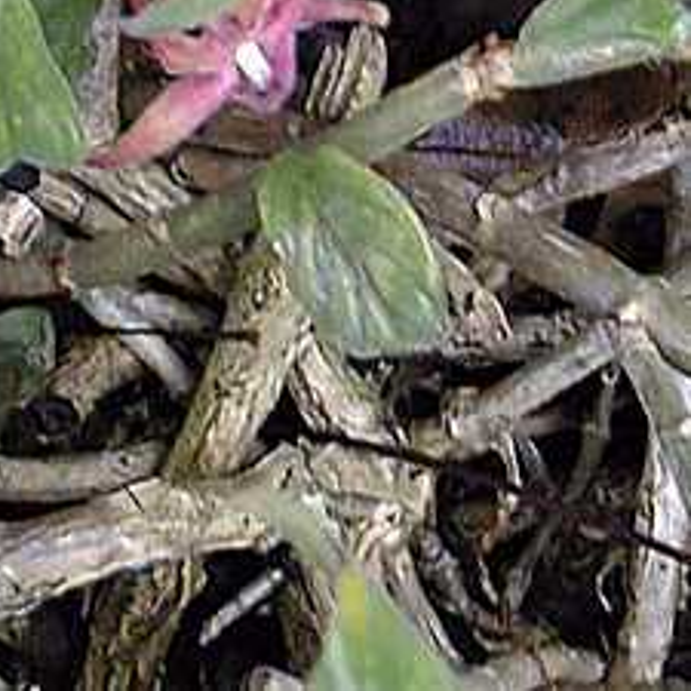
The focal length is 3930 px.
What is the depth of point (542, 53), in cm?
67.0
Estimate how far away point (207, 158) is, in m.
0.833
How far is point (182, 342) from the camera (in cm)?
83.5
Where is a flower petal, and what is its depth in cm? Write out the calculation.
Pixel: (167, 121)
Edge pixels: (90, 164), (231, 75)
Apparent span = sqrt((231 - 90)^2 + (164 - 75)^2) = 167 px
Physical span: about 3.0 cm
Distance from the camera = focal length * physical span / apparent span = 3930 * 3.0 / 167 = 70.6 cm
